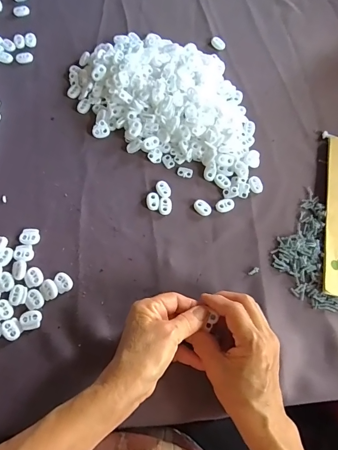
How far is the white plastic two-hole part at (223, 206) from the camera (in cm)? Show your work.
Endpoints: (215, 205), (234, 205)
True span ≈ 2.3 cm
Apparent span = 234 - 215 = 19 px
Focal length ≈ 330 px
Distance = focal length * true span / apparent span = 330 * 2.3 / 19 = 39.9 cm
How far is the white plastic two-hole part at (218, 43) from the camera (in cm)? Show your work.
Endpoints: (211, 38), (223, 49)
True span ≈ 2.5 cm
Apparent span = sqrt((223 - 211)^2 + (49 - 38)^2) = 16 px
Distance = focal length * true span / apparent span = 330 * 2.5 / 16 = 51.6 cm
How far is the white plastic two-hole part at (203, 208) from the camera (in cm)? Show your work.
Endpoints: (195, 200), (209, 215)
True span ≈ 2.4 cm
Apparent span = sqrt((209 - 195)^2 + (215 - 200)^2) = 21 px
Distance = focal length * true span / apparent span = 330 * 2.4 / 21 = 37.7 cm
